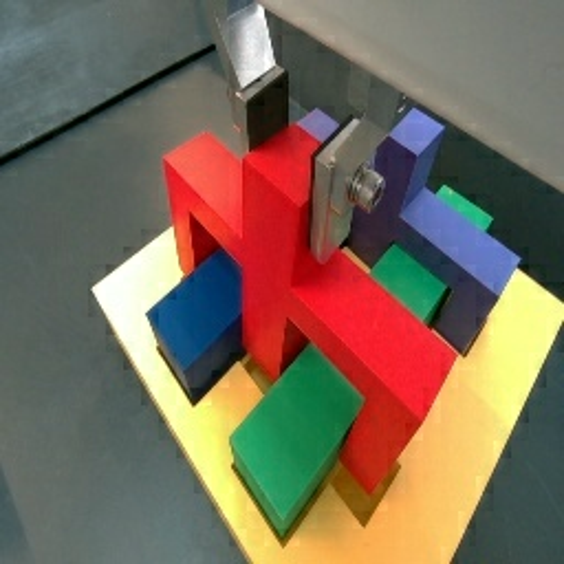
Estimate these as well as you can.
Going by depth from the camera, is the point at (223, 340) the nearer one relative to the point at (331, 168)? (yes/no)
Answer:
no
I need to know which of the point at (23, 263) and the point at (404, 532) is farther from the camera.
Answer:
the point at (23, 263)
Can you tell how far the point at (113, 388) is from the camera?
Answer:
25.4 centimetres
